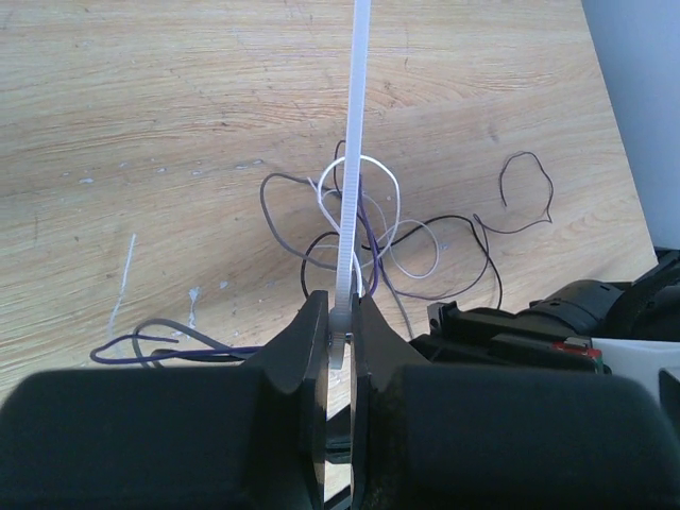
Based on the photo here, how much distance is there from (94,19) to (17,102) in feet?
0.283

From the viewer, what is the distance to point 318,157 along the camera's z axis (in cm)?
39.5

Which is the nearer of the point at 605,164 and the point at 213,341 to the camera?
the point at 213,341

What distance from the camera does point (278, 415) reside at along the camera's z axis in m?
0.047

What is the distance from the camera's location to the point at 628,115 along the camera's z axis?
28.05 inches

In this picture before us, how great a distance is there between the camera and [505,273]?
505 millimetres

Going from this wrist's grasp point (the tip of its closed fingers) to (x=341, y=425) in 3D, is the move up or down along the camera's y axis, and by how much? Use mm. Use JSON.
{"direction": "down", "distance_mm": 67}

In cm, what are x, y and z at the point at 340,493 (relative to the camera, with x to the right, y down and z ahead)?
(0.0, 21.2, 37.0)

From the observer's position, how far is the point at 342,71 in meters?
0.419

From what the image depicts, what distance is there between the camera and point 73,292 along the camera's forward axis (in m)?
0.287

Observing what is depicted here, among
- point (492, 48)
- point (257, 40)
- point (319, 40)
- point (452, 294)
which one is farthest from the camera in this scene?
point (492, 48)

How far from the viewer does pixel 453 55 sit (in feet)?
1.646

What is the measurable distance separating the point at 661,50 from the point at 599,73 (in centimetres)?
9.5

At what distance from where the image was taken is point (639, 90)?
0.692 meters

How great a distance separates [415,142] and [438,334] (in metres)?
0.274

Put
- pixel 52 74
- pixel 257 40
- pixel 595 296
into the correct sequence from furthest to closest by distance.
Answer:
pixel 257 40
pixel 52 74
pixel 595 296

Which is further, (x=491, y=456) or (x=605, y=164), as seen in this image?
(x=605, y=164)

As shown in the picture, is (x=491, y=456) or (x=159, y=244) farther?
(x=159, y=244)

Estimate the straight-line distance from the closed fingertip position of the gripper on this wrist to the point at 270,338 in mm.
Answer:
217

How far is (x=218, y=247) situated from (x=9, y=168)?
0.148 meters

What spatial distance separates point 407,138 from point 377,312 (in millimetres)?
369

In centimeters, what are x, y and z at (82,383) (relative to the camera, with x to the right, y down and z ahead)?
(-2.1, 1.0, 3.4)

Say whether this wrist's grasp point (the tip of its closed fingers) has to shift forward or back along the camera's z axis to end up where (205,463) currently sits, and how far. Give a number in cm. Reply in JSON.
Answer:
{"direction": "back", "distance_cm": 11.7}

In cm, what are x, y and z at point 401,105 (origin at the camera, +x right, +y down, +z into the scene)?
(6.6, -16.4, 45.2)

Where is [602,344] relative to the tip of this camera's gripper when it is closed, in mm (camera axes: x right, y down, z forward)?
(124, 22, 35)

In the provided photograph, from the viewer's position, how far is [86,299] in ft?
0.954

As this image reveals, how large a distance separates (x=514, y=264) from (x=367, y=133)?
0.820ft
